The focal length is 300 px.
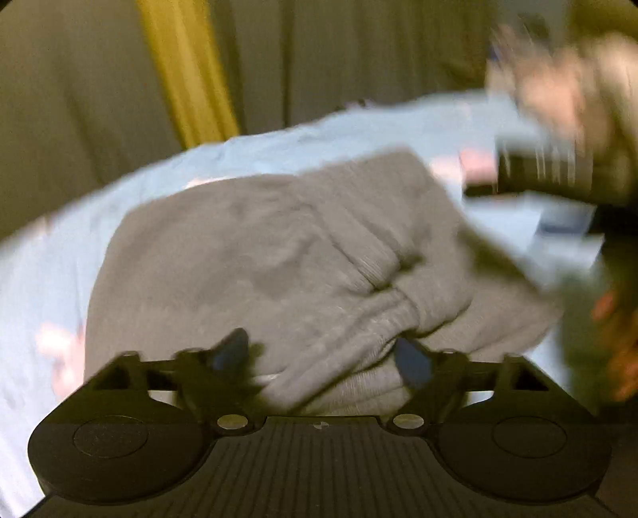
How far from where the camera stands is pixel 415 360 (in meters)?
0.108

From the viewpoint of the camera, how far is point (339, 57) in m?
0.992

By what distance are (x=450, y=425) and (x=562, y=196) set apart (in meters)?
0.149

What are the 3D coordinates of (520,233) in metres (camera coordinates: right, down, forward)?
(0.190, -0.025, 0.233)

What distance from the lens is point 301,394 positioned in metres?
0.125

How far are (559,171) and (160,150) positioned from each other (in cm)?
118.3

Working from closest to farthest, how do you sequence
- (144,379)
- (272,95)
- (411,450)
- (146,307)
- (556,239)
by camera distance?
(411,450), (144,379), (146,307), (556,239), (272,95)

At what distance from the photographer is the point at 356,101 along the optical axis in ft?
3.732

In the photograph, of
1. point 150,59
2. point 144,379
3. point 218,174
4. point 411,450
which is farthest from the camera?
point 150,59

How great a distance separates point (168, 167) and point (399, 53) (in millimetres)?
1114

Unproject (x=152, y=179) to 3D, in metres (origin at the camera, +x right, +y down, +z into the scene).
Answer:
(-0.267, -0.128, 0.400)

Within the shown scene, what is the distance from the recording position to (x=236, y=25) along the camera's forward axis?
0.791 metres

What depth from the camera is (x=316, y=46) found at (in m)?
0.939

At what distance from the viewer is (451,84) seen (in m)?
1.111

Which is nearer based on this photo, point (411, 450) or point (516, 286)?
point (411, 450)

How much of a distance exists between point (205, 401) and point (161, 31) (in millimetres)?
1158

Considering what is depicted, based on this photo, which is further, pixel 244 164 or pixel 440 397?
pixel 244 164

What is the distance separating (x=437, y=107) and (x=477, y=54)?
3.503ft

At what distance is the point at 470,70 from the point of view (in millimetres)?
937

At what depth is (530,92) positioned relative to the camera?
0.443 m

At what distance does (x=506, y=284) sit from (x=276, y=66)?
113.4 cm

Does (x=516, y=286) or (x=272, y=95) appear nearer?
(x=516, y=286)

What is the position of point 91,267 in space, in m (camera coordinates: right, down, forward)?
(-0.267, 0.009, 0.267)
